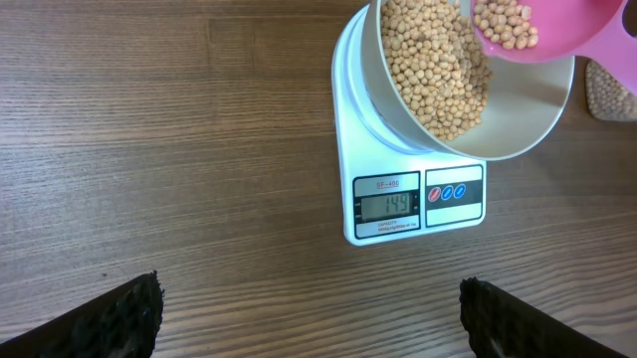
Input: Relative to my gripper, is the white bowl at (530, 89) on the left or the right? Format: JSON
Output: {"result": "right"}
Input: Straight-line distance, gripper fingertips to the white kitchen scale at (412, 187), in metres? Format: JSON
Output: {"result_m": 0.217}
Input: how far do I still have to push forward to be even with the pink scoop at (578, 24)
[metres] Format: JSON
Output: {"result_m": 0.129}
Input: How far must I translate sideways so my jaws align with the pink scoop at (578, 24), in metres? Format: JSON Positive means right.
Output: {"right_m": 0.146}
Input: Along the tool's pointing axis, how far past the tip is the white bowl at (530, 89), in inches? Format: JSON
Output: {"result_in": 7.8}
